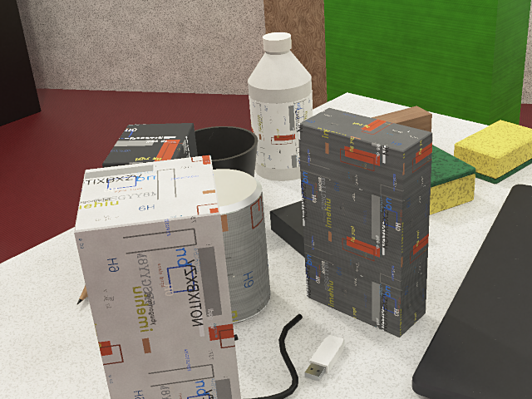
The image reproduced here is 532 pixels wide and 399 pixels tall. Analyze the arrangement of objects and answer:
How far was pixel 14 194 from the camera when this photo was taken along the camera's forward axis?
2.988m

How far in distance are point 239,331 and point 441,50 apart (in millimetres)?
1386

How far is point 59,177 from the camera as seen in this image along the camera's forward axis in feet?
10.158

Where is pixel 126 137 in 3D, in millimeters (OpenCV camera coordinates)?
(-122, -54, 659)

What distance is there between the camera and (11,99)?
365.3cm

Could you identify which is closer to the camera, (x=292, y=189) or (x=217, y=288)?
(x=217, y=288)

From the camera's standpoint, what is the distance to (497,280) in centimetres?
62.4

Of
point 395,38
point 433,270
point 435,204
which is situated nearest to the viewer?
point 433,270

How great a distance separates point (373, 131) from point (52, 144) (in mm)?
3062

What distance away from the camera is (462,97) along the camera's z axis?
1.844 m

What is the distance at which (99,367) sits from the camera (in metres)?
0.580

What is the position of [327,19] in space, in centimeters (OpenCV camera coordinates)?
(16.6, -48.8, 203.7)

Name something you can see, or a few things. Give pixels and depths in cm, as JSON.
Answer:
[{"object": "sponge", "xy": [496, 150], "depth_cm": 79.4}, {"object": "USB stick", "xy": [324, 357], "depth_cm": 56.0}]

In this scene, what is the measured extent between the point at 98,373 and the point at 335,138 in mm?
253

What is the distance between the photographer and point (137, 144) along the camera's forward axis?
0.644 meters

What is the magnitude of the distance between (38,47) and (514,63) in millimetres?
2865

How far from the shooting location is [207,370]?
0.420m

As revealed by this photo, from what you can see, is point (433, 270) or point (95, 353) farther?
point (433, 270)
